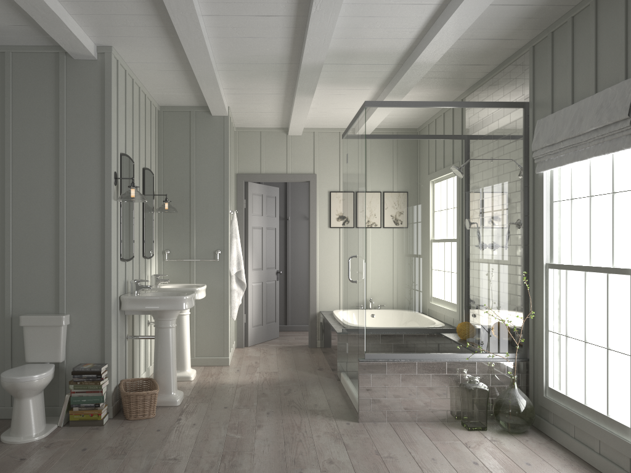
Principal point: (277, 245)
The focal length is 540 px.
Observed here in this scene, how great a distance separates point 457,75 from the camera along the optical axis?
4.75m

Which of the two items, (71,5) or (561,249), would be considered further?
(561,249)

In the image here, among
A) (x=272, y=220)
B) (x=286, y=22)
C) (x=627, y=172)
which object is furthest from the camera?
(x=272, y=220)

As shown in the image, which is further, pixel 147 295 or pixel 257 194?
pixel 257 194

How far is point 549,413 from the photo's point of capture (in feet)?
12.1

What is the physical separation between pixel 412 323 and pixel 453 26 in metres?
2.05

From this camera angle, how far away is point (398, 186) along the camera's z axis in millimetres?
4021

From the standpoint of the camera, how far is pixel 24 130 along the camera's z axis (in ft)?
13.3

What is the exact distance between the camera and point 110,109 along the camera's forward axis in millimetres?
4062

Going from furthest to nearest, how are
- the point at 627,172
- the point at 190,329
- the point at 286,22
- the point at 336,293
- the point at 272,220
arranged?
the point at 272,220 > the point at 336,293 > the point at 190,329 > the point at 286,22 > the point at 627,172

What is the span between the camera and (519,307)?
404cm

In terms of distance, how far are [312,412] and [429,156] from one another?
7.02ft

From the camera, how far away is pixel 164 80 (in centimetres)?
492

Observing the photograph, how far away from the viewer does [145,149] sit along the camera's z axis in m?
5.20

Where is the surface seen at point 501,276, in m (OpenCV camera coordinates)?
(1.66, 0.24, 4.04)

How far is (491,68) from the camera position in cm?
457

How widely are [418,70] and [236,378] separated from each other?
10.6 ft

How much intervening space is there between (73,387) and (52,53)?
246 cm

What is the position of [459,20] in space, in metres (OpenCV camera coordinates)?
(1.12, -1.39, 3.35)

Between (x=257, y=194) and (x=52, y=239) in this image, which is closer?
(x=52, y=239)

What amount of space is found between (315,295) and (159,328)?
2.83 m

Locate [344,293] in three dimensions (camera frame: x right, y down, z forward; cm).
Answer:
(63, 45, 508)

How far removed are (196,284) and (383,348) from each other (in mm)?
2230
